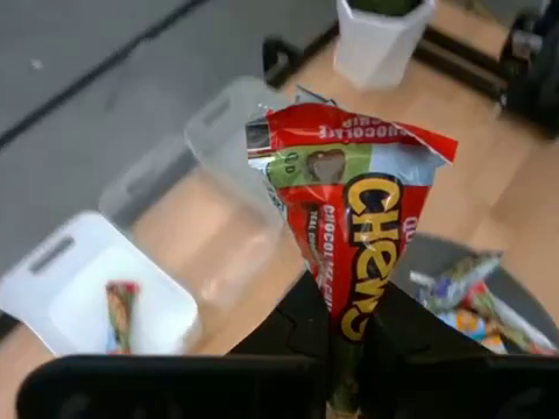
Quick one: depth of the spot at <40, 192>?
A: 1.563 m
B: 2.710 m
A
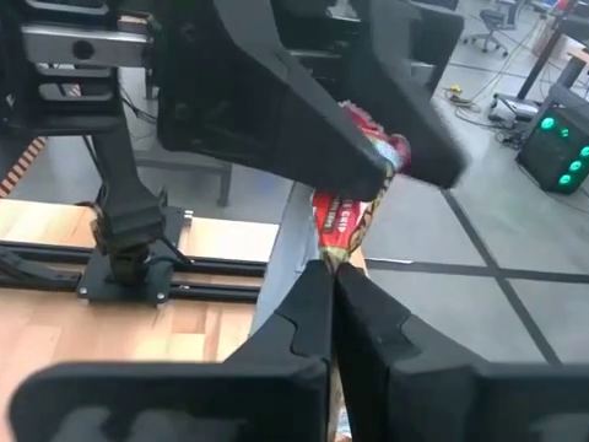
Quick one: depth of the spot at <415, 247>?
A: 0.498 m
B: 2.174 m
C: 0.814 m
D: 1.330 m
B
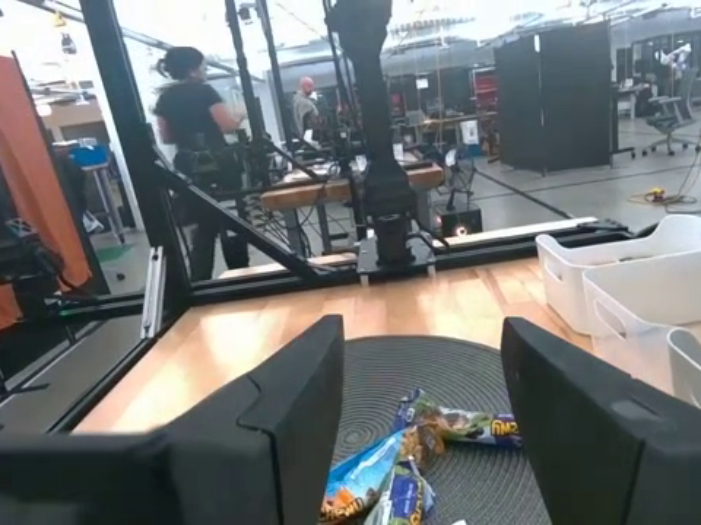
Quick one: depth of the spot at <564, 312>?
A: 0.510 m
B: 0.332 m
A
